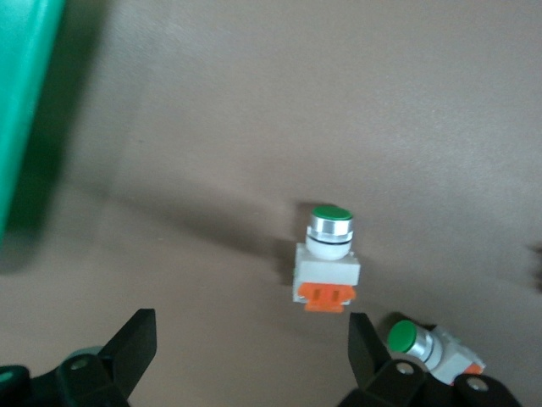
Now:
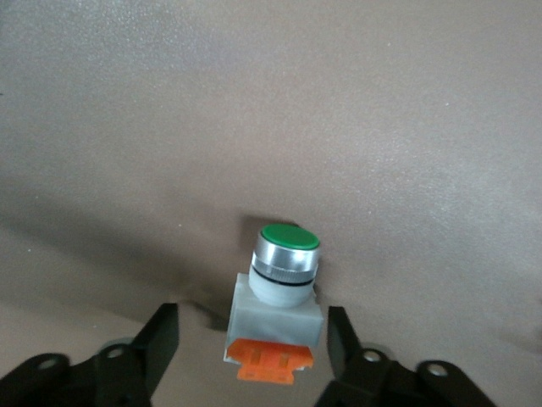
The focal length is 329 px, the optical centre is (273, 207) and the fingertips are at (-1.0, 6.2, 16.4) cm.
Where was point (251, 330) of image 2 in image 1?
[311, 276]
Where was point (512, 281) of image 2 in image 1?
[501, 233]
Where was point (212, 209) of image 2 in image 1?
[277, 199]
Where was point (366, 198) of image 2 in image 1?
[382, 182]
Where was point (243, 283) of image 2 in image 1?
[302, 248]
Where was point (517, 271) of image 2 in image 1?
[504, 225]
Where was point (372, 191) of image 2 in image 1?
[386, 177]
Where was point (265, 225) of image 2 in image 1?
[314, 207]
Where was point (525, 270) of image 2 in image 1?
[509, 223]
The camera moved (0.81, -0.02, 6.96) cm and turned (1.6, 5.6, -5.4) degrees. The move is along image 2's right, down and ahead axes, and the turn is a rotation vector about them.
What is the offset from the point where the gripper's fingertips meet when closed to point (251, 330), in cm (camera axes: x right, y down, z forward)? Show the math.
Same point in image 1: (311, 276)
Lens distortion: small
Without the rotation = (311, 276) rotated by (-1.6, -5.6, 5.4) degrees = (272, 287)
Shift in y = 287 - 330 = -43 px
Pixels from centre = 287 - 207 = 80 px
Depth = (focal length * move down - pixels from centre * move ahead) / shift = (329 * (-0.02) - 80 * 6.96) / (-43) = (-6.58 - 556.8) / (-43) = -563.38 / (-43) = 13.1 cm
Right of the camera = (x - centre x) * depth / focal length = (251 - 273) * 13.1 / 329 = -0.9 cm
Down from the camera = (y - centre y) * depth / focal length = (330 - 207) * 13.1 / 329 = 4.9 cm
From the fingertips = (right, down, depth) - fingertips = (-0.9, 4.9, 13.1) - (-1.0, 6.2, 16.4) = (0.1, -1.3, -3.3) cm
Between the fingers? maybe
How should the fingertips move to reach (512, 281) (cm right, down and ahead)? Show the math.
Same point in image 1: (501, 233)
Lens distortion: small
Without the rotation = (501, 233) rotated by (-1.6, -5.6, 5.4) degrees = (453, 259)
Shift in x = 453 - 512 = -59 px
Pixels from centre = 453 - 273 = 180 px
Depth = (focal length * move right - pixels from centre * move ahead) / shift = (329 * 0.81 - 180 * 6.96) / (-59) = (266.49 - 1252.8) / (-59) = -986.31 / (-59) = 16.7 cm
Right of the camera: about 12.3 cm
Down from the camera: about 3.8 cm
From the fingertips = (right, down, depth) - fingertips = (12.3, 3.8, 16.7) - (-1.0, 6.2, 16.4) = (13.3, -2.4, 0.3) cm
Between the fingers? no
